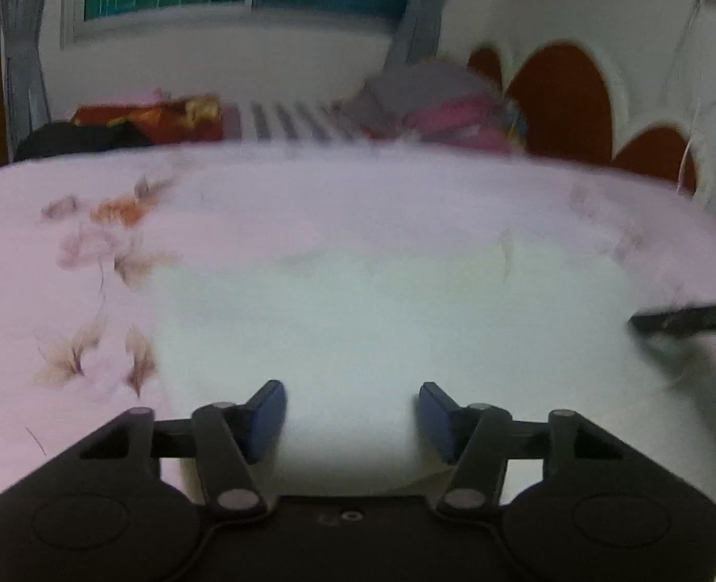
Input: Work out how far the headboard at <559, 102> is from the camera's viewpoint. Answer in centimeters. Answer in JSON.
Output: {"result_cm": 122}
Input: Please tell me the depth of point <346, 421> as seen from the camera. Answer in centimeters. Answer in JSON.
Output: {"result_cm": 16}
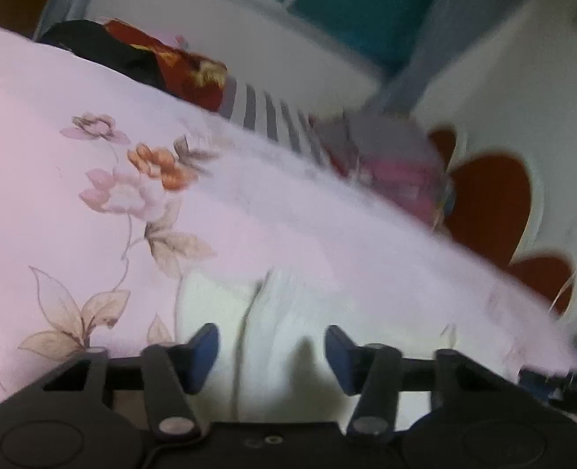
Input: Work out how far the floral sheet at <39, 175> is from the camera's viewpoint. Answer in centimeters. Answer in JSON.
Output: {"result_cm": 15}
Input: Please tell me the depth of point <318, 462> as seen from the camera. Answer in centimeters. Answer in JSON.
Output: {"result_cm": 5}
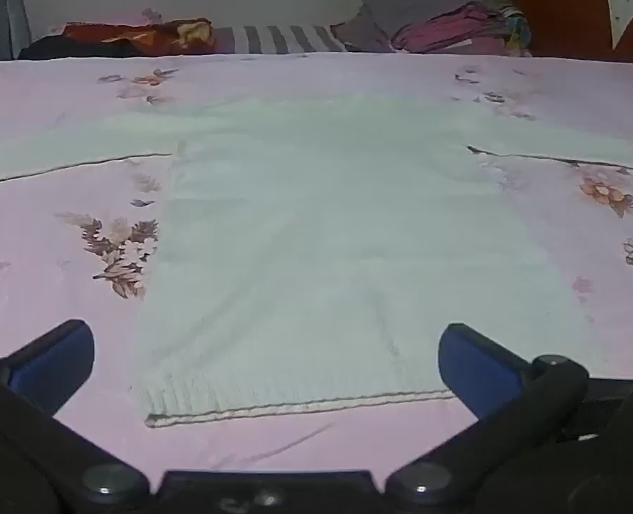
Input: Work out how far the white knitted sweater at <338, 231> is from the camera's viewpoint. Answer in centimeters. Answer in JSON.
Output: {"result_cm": 48}
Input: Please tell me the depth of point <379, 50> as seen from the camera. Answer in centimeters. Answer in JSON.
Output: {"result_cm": 177}
